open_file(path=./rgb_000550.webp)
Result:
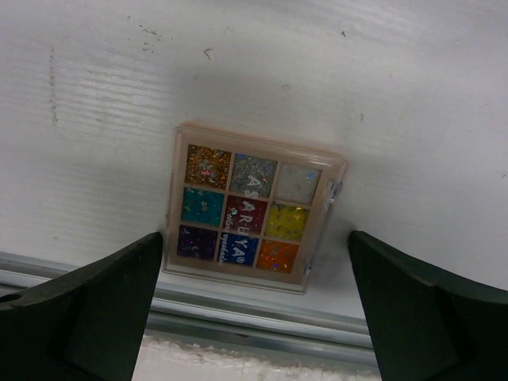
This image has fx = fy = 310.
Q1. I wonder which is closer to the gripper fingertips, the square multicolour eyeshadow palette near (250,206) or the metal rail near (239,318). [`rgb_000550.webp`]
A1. the square multicolour eyeshadow palette

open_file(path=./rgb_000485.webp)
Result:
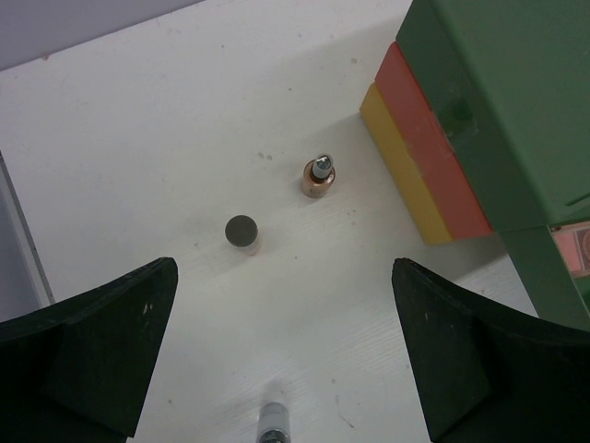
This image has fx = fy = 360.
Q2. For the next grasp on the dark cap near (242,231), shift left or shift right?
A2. left

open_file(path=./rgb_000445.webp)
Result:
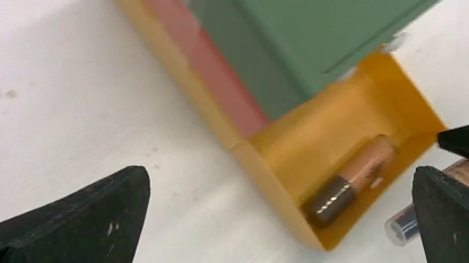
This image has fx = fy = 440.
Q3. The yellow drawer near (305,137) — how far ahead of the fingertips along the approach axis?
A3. approx. 20.1 centimetres

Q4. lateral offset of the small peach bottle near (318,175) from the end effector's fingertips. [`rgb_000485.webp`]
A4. 2.8 centimetres right

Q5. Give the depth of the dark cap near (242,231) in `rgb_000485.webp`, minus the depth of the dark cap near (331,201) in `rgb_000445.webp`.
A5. -9.6 centimetres

